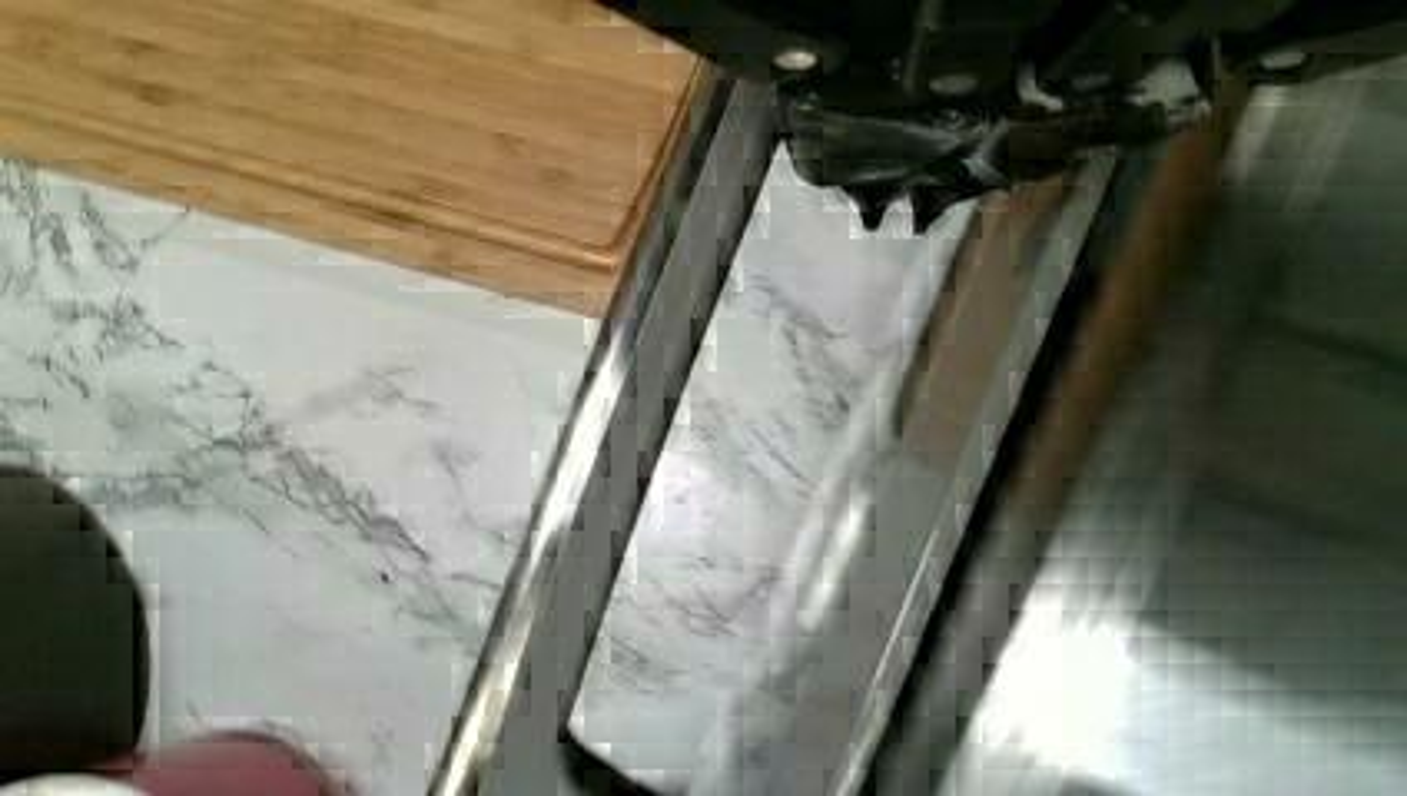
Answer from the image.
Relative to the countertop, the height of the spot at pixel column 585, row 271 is 0.7 inches.
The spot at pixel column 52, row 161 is 0.7 inches above the countertop.
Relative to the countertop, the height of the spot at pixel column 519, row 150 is 0.8 inches.
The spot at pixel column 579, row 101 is 0.7 inches above the countertop.
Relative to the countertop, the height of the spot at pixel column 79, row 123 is 0.8 inches.
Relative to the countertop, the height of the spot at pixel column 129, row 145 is 0.8 inches.
